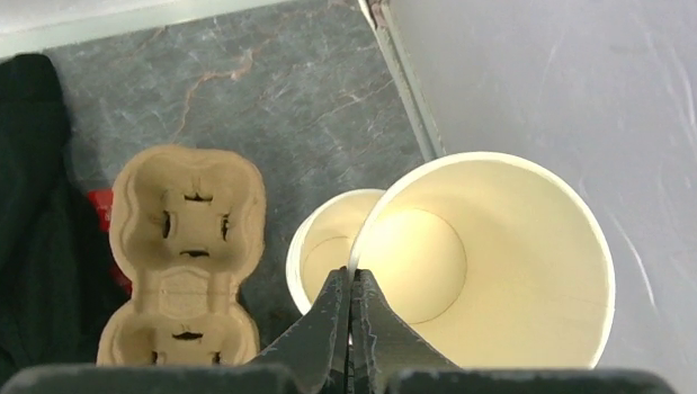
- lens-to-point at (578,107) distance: 33.5cm.
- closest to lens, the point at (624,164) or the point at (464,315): The point at (464,315).
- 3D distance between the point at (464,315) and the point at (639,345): 22.5cm.
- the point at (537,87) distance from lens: 36.8cm.
